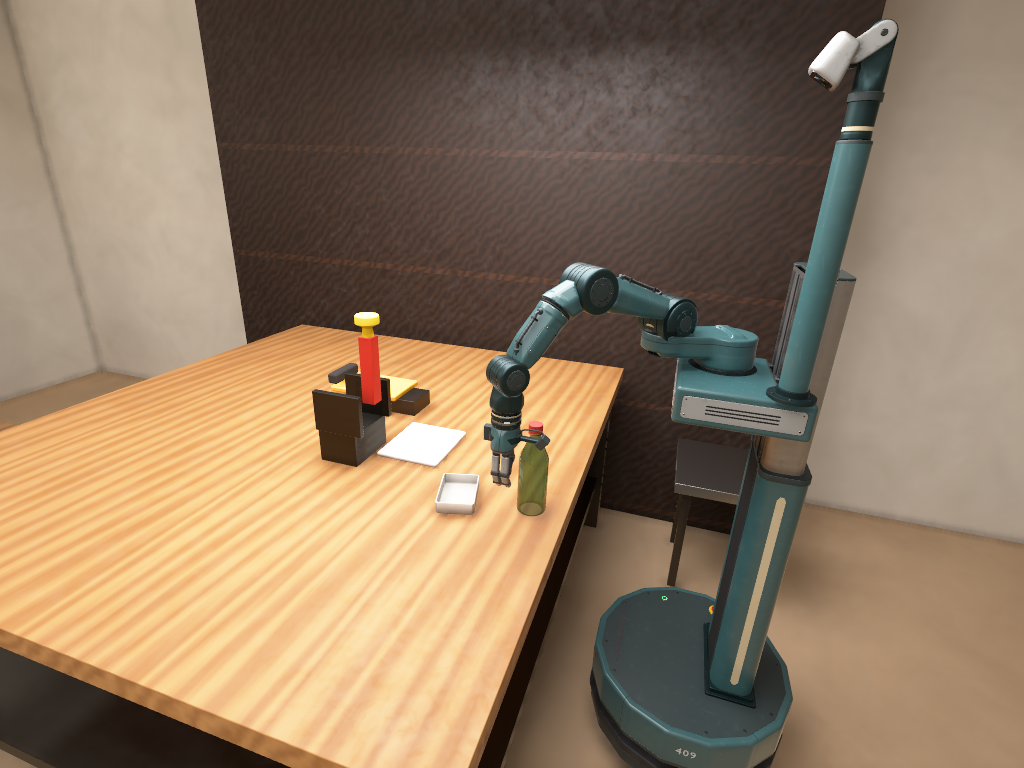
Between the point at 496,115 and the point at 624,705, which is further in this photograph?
the point at 496,115

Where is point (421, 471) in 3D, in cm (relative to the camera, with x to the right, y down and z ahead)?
(-23.7, 22.9, 137.8)

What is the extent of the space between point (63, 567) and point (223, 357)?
1.266 meters

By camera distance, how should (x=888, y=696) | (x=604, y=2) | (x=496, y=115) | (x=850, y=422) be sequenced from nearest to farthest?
(x=888, y=696) < (x=604, y=2) < (x=496, y=115) < (x=850, y=422)

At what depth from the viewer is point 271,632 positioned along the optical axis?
88.2 centimetres

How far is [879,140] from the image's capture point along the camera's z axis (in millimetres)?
2083

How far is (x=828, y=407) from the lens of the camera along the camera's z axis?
8.125 feet

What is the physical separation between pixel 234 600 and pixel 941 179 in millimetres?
2725

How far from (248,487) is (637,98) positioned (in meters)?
1.818

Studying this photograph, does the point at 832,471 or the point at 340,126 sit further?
the point at 832,471

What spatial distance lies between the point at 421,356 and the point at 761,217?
1.427 m

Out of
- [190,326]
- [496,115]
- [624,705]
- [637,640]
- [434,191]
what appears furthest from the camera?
[190,326]

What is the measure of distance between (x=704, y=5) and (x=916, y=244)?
1290 millimetres

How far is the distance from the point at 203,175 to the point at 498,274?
6.835 feet

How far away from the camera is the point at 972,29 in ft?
6.216

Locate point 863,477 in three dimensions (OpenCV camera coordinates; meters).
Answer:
(1.691, 0.450, 2.534)

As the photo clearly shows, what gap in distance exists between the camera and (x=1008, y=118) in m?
1.945

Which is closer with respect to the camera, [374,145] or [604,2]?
[604,2]

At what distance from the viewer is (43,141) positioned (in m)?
3.414

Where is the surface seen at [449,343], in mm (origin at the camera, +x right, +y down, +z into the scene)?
(-298, -193, 2511)

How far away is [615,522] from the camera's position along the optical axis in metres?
2.449

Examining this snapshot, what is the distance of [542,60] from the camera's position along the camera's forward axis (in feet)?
6.499

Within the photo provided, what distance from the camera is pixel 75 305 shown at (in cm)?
375.4
